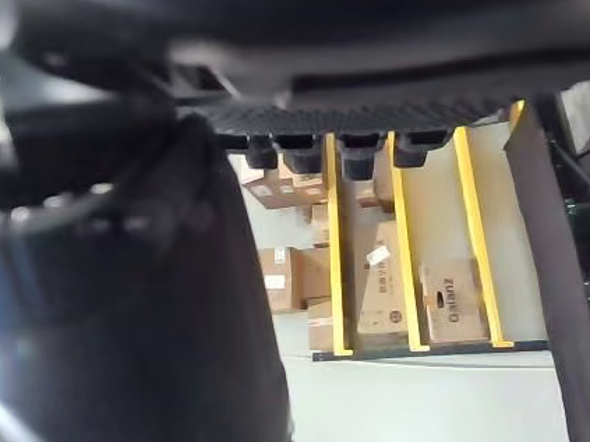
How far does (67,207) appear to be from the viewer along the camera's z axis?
0.05m

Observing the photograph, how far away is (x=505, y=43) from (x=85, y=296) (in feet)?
0.19

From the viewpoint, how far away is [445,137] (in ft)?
0.36

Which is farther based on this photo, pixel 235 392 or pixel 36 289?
pixel 235 392

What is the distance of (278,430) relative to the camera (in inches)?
3.24

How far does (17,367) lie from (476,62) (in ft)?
0.22

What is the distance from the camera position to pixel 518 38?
0.05 m

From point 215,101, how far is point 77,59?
0.02m

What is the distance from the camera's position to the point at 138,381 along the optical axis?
0.05 m

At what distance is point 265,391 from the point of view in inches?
3.04

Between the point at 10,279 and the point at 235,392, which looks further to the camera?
the point at 235,392

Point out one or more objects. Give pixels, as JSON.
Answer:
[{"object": "distant yellow-framed shelving", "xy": [403, 223]}, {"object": "cartons", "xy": [447, 300]}]

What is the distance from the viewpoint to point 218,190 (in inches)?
2.50

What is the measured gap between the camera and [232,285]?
66mm

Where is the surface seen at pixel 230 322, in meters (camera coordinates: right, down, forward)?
(-0.010, 0.016, 0.066)

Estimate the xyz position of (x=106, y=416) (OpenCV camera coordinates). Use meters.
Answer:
(-0.023, 0.024, 0.053)

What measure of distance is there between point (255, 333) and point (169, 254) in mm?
27
